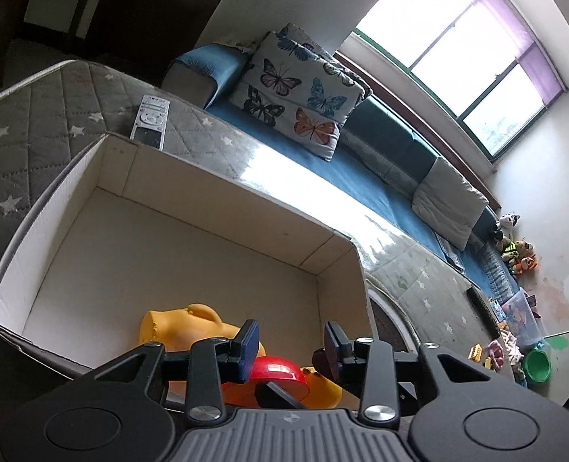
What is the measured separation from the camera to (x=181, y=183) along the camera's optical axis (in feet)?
0.844

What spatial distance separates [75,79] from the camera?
34.4 cm

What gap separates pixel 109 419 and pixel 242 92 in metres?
1.471

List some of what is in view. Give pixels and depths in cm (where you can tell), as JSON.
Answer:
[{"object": "open cardboard box", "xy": [226, 197], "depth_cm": 27.2}, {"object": "quilted star-patterned cover", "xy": [29, 133]}, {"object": "grey remote", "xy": [150, 121], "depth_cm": 35.1}, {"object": "butterfly cushion", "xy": [299, 93], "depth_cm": 137.6}, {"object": "yellow plastic toy", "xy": [178, 328], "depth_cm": 17.1}]

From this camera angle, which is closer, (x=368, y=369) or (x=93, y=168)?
(x=368, y=369)

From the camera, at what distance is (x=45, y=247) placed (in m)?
0.162

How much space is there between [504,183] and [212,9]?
2829mm

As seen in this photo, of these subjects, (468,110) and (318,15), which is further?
(468,110)

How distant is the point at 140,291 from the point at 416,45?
2.705 m

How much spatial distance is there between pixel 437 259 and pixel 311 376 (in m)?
0.586

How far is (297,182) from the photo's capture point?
486 millimetres

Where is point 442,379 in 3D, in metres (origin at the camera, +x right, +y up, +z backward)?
(0.043, -0.040, -0.066)

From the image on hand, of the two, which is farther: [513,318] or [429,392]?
[513,318]

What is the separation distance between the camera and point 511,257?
73.86 inches

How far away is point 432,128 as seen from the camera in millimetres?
2064

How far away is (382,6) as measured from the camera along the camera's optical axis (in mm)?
1822

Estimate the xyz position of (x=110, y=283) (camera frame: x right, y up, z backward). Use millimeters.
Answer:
(-139, -39, -207)

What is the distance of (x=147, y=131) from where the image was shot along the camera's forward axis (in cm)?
33.6
